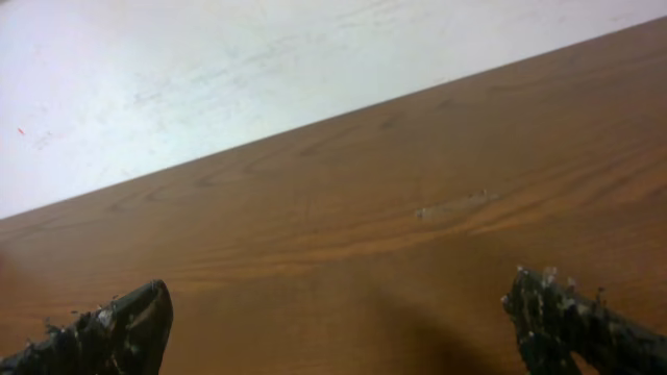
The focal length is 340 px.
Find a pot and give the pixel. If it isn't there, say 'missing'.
missing
Determine whether the white wall at column 261, row 72 is positioned at a distance of less than 9.6 in from the camera. (Y/N)
If it isn't there, say 'missing'.
N
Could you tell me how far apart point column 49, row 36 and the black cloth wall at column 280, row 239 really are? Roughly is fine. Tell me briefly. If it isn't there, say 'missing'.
missing
